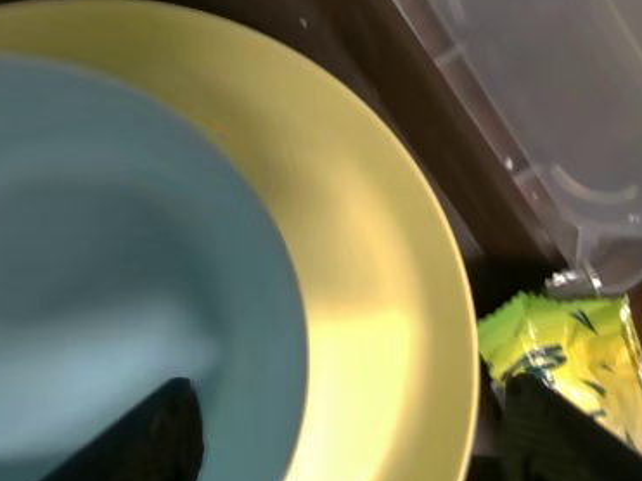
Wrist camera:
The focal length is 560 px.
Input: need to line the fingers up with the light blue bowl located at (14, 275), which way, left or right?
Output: left
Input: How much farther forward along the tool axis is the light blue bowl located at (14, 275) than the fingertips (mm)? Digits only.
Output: 49
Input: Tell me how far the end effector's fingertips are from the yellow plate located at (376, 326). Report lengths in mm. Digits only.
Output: 64
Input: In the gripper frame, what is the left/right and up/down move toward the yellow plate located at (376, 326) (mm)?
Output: right by 10 / down by 28
